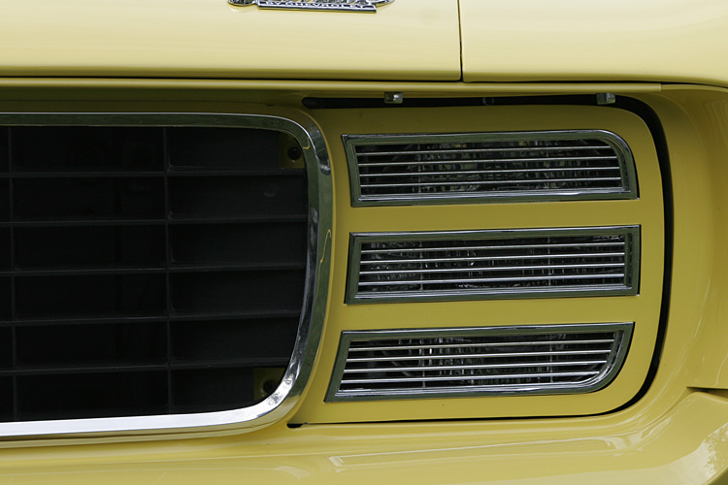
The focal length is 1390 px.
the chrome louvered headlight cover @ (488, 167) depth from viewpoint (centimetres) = 103.1
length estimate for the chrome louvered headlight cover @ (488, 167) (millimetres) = 210
